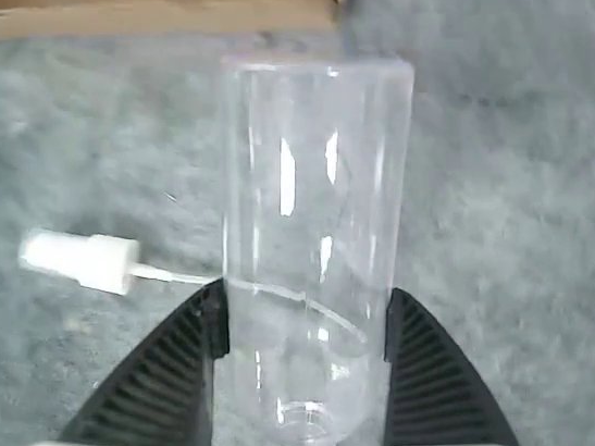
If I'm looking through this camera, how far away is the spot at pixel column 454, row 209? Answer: 20.8 cm
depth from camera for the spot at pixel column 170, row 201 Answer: 21.6 cm
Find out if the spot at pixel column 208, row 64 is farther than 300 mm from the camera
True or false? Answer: false
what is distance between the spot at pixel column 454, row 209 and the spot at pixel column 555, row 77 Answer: 6.6 cm
